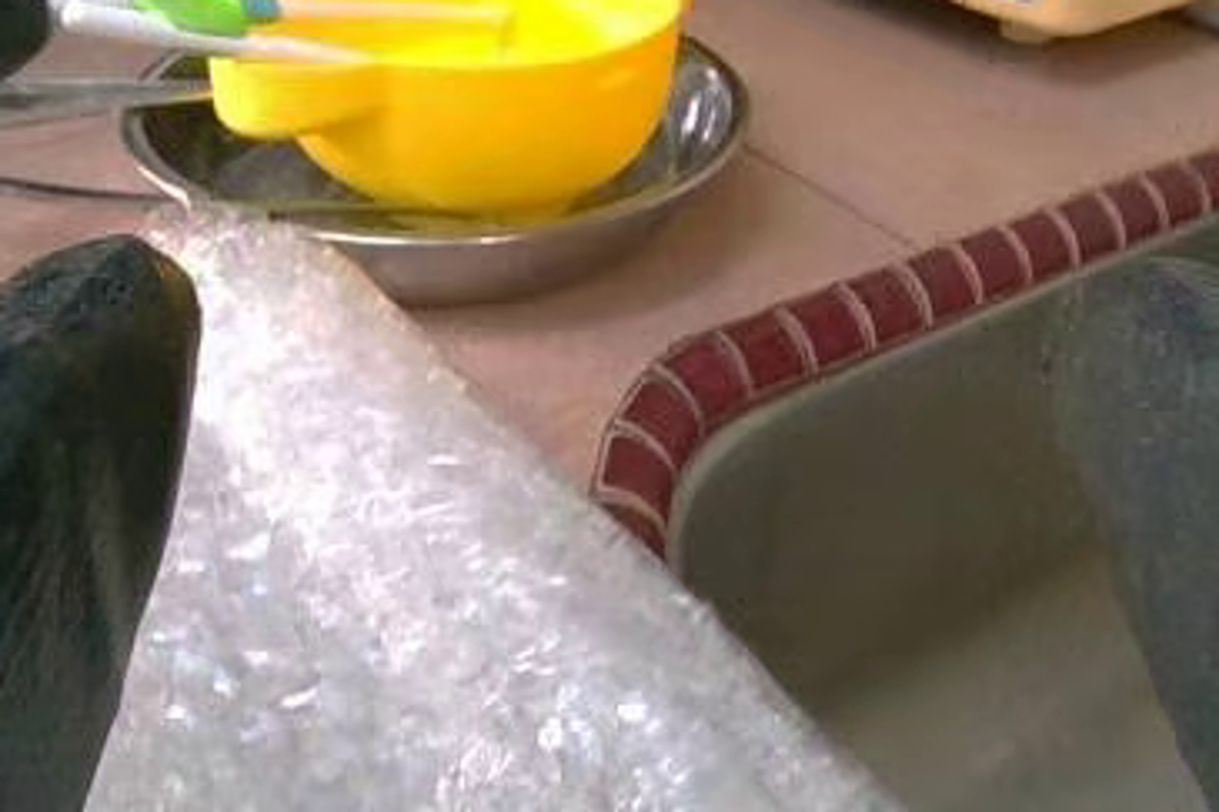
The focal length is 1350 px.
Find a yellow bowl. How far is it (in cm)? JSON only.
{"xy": [509, 118], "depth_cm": 30.8}
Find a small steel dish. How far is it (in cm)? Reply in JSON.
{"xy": [419, 258], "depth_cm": 30.9}
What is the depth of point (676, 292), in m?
0.330
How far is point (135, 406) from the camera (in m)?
0.085
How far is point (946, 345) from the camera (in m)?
0.338
